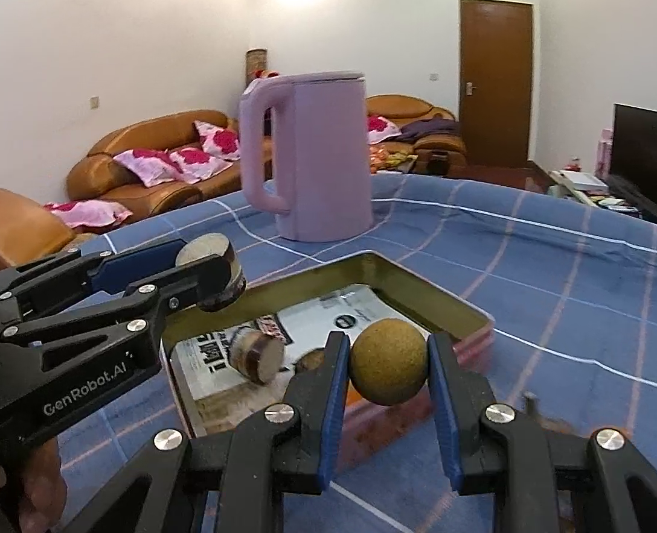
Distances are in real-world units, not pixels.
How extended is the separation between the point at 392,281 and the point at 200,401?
19.0cm

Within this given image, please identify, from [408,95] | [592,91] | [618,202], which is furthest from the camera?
[408,95]

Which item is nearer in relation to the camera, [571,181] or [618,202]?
[618,202]

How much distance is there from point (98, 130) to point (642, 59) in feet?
12.17

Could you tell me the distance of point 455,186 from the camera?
1.554 ft

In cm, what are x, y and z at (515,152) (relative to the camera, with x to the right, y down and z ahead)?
(221.8, -136.4, 388.6)

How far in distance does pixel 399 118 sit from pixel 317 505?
12.999 ft

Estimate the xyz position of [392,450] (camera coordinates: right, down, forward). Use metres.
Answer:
(0.034, 0.110, 0.199)

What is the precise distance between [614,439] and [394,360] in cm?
6.7

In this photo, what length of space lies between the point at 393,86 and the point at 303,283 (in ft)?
13.92

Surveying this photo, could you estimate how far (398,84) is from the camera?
3.90m

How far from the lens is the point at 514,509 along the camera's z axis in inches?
1.86

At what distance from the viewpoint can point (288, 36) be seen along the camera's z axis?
12.947 feet

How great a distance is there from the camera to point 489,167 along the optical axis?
3.94 metres

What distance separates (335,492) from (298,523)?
2.8 centimetres

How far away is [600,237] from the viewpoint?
0.33 metres

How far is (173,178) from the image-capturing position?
2243 millimetres

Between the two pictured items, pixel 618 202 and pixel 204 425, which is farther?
pixel 618 202

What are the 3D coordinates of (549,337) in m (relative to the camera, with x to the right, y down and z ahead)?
(0.182, 0.063, 0.266)

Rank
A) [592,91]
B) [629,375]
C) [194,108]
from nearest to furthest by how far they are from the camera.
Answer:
[629,375]
[592,91]
[194,108]

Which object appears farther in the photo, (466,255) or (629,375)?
(466,255)

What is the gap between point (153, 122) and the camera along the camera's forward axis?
2.61 metres

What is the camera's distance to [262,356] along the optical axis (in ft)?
0.80
